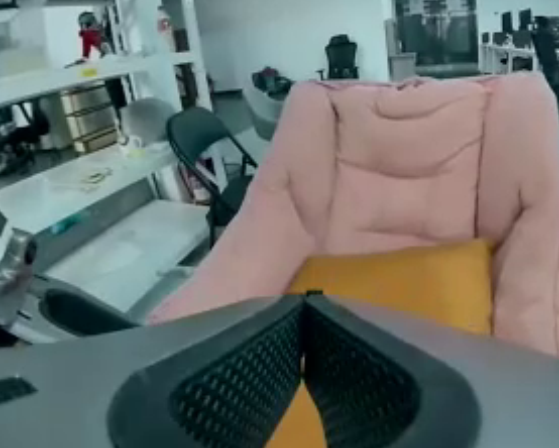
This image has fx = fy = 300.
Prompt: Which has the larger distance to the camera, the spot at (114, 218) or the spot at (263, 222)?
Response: The more distant is the spot at (114, 218).

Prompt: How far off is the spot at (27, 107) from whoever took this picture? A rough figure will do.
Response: About 2.6 m.

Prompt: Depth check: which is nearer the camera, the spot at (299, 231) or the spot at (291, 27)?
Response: the spot at (299, 231)

